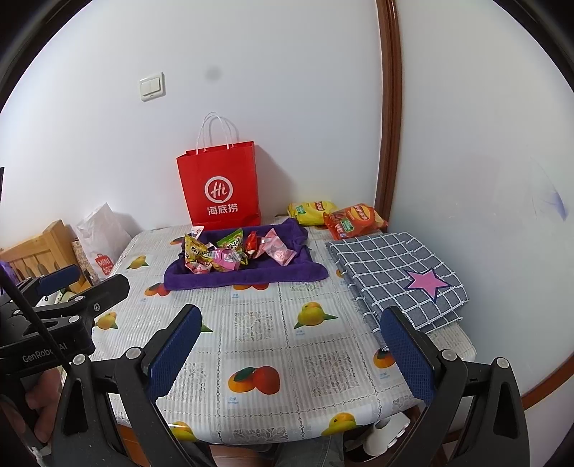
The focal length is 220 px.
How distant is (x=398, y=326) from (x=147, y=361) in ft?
0.358

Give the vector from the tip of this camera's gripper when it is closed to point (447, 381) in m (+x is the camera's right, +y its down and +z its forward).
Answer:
(0.052, 0.010, -0.079)

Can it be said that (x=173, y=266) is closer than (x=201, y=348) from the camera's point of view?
No

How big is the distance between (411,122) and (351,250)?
0.482 m

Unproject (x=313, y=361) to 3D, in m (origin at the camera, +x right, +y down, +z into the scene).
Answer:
(0.037, 0.196, 0.335)

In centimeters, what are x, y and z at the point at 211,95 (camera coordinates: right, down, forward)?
(-24.8, -46.4, 54.4)

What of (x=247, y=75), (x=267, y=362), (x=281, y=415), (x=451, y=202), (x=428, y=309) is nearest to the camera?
(x=281, y=415)

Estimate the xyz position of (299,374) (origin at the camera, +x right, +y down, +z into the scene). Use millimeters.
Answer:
(13, 210, 315)

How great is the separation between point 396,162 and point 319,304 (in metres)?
0.596

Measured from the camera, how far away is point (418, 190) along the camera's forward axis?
2.038 ft

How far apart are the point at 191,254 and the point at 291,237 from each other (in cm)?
28.8

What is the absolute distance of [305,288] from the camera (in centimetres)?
48.8

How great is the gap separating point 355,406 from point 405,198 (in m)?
0.679

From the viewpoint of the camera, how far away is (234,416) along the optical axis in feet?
0.814

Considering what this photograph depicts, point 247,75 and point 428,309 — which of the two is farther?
point 247,75

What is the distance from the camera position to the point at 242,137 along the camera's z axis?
0.644 m

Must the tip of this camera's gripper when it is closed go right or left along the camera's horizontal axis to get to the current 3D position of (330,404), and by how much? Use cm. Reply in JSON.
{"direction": "right", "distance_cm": 5.8}

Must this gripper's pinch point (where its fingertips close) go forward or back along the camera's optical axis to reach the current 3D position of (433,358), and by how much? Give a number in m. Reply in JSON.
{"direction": "back", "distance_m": 0.065}

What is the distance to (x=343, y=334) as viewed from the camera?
378mm

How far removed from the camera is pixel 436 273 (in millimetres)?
456

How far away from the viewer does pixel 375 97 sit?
2.018ft

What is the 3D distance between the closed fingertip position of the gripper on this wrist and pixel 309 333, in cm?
28.4

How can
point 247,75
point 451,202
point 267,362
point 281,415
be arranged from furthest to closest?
point 247,75 → point 451,202 → point 267,362 → point 281,415

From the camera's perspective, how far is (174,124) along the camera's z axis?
56.9 cm

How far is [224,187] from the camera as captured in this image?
0.614 m

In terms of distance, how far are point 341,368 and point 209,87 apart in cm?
79.7

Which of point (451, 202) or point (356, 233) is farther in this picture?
point (356, 233)
